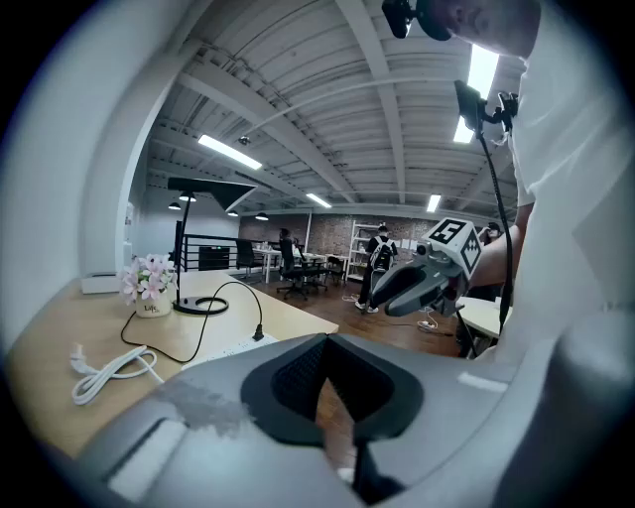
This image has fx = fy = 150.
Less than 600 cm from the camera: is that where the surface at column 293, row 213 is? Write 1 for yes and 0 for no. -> 1
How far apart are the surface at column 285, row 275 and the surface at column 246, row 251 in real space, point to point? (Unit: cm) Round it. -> 110 cm
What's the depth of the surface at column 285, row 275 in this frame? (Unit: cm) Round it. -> 256 cm
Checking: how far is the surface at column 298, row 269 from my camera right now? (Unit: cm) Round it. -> 271 cm
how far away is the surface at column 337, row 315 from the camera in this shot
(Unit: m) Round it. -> 2.23 m
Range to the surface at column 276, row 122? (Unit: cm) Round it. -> 168 cm
